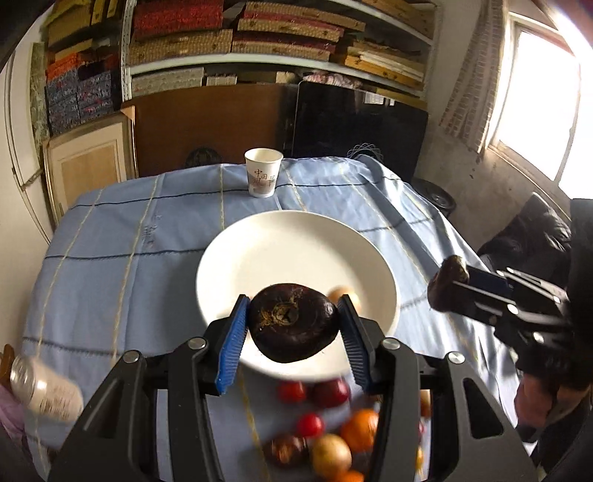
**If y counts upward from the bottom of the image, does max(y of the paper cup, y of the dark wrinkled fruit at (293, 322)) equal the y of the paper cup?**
yes

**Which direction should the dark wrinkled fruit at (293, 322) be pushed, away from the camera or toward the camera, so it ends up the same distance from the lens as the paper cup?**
away from the camera

